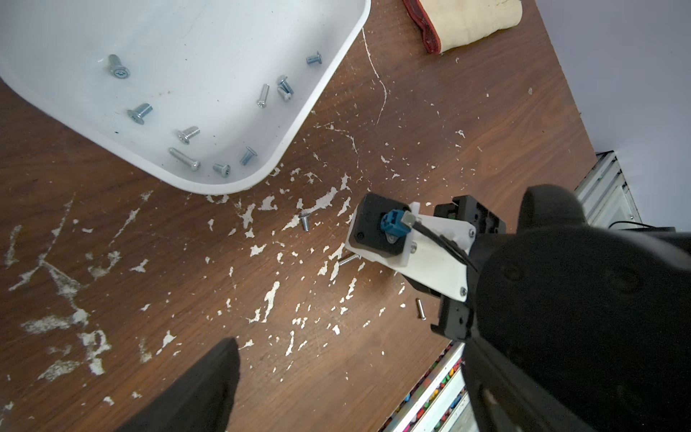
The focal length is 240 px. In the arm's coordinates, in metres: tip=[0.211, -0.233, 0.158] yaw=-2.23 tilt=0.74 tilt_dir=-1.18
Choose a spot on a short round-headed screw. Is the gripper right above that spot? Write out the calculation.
Short round-headed screw: pixel (221, 168)
Where the gripper would land: (284, 295)
Error right in the picture ≈ -0.059 m
Error up in the picture ≈ 0.104 m
Picture right, in the arm's axes = (cos(yaw), sin(yaw)) = (cos(-2.23), sin(-2.23)) = (-0.612, -0.790)
Picture up, in the arm's axes = (-sin(yaw), cos(yaw)) = (0.790, -0.612)
Move = error right × picture right + error up × picture up = -0.059 × (-0.612, -0.790) + 0.104 × (0.790, -0.612) = (0.118, -0.017) m
Target = tip + move = (0.211, -0.233) + (0.118, -0.017) = (0.329, -0.250) m
Length of the move = √(0.118² + (-0.017)²) = 0.119 m
Lined up (within 0.02 m)? 0.119 ≥ 0.02, so no
